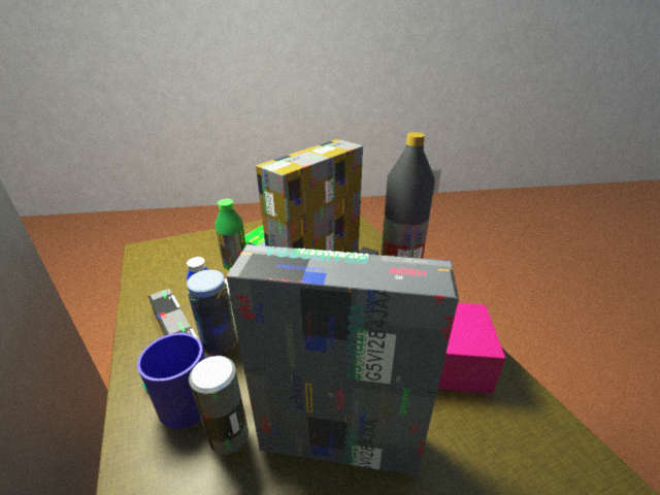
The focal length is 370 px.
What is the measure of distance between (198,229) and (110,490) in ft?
7.850

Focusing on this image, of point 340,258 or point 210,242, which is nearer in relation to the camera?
point 340,258

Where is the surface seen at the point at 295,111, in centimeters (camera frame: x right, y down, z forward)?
(-25.7, -100.7, 273.3)

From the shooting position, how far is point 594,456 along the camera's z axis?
47.9 centimetres

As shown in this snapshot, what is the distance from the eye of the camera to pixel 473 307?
60.6cm

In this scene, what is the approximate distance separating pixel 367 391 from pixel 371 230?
0.634 metres

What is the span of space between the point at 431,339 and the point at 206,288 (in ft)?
1.159

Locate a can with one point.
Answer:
[220,404]

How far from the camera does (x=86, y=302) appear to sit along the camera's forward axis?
201.0 centimetres

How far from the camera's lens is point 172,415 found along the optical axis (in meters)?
0.498

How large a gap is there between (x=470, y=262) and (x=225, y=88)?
2047 millimetres

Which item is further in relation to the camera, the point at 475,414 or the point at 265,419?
the point at 475,414

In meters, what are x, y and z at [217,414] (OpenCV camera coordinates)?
(-0.133, 0.196, 0.434)

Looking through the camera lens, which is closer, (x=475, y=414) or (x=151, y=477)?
(x=151, y=477)

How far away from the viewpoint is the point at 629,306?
1.958m

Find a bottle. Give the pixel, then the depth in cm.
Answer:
(408, 201), 66.4 cm

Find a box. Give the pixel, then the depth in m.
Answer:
(342, 352), 0.363 m

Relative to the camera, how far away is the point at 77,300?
79.73 inches

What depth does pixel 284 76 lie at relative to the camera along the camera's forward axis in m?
2.599

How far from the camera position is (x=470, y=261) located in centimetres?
232.7
